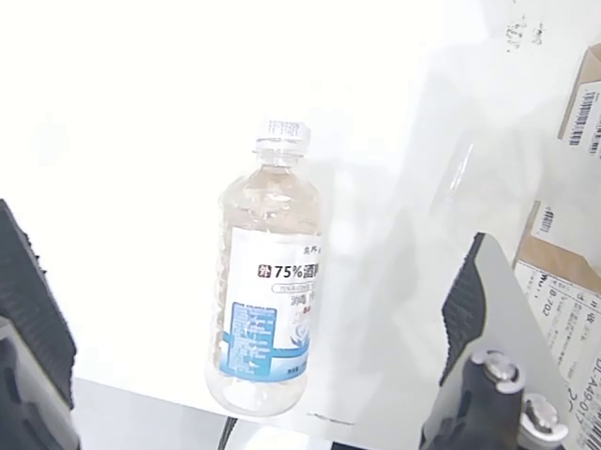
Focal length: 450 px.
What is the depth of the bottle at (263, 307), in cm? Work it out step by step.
True size ≈ 17.8 cm
Opposite edges: (254, 415), (279, 121)
Apparent size = √((279 - 254)² + (415 - 121)²) = 295 px
Depth = focal length × true size / apparent size = 450 × 17.8 / 295 = 27.2 cm
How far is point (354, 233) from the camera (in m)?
0.315
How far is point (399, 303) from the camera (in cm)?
32.2
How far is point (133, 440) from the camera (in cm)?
104.1
